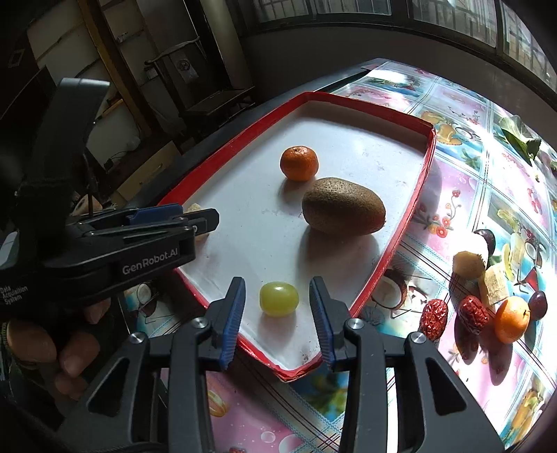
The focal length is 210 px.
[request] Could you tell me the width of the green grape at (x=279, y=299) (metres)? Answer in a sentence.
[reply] The width across the green grape at (x=279, y=299) works out to 0.026 m.
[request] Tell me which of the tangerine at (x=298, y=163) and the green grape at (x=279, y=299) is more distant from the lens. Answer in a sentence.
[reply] Looking at the tangerine at (x=298, y=163) and the green grape at (x=279, y=299), the one further back is the tangerine.
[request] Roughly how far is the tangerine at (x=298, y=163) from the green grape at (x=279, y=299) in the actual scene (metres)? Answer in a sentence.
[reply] The green grape at (x=279, y=299) lies at a distance from the tangerine at (x=298, y=163) of about 0.118 m.
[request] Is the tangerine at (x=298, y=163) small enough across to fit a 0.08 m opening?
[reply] yes
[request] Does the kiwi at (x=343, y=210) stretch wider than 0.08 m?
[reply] no
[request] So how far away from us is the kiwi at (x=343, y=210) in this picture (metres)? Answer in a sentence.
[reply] Along the camera's viewing axis, the kiwi at (x=343, y=210) is 0.134 m out.
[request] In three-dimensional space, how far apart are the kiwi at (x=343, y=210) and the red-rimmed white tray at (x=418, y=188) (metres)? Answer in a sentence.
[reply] The kiwi at (x=343, y=210) and the red-rimmed white tray at (x=418, y=188) are 0.074 m apart.
